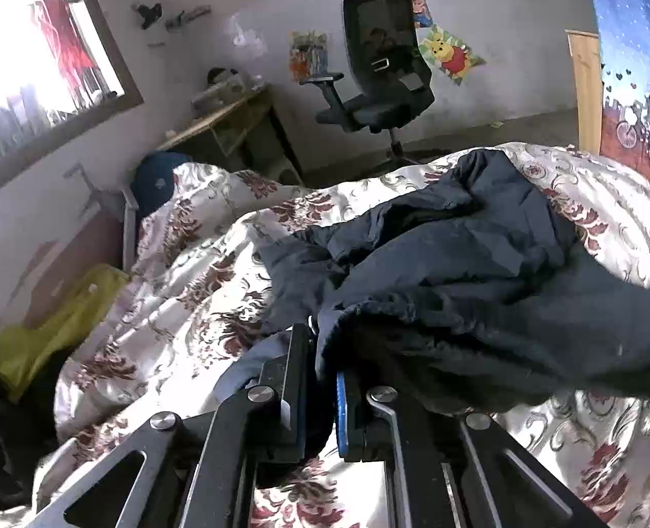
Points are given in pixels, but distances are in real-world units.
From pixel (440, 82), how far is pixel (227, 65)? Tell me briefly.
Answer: Looks like 1.42 metres.
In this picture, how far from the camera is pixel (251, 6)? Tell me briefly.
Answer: 1.41 metres from the camera.
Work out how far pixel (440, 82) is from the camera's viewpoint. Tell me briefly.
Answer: Around 1.71 metres.
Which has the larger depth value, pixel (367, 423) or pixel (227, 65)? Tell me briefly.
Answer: Probably pixel (227, 65).
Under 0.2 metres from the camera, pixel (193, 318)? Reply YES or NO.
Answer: NO
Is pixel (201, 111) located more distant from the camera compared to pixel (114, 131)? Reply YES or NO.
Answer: YES
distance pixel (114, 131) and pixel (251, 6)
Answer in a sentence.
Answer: That's roughly 1.26 metres.
